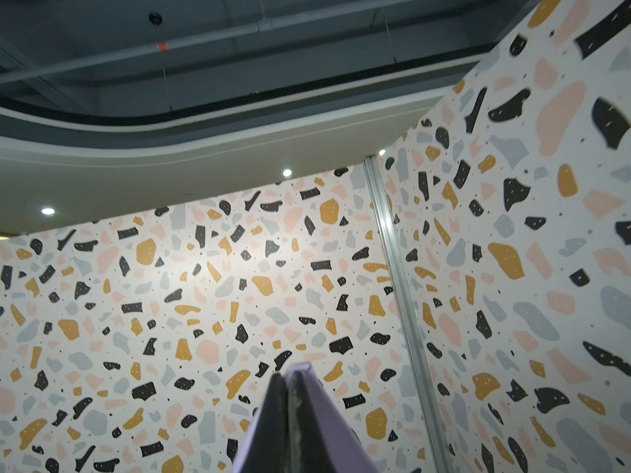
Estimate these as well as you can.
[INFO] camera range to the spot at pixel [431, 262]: 59.2 centimetres
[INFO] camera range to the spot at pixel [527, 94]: 35.4 centimetres
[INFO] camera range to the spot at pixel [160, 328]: 63.4 centimetres
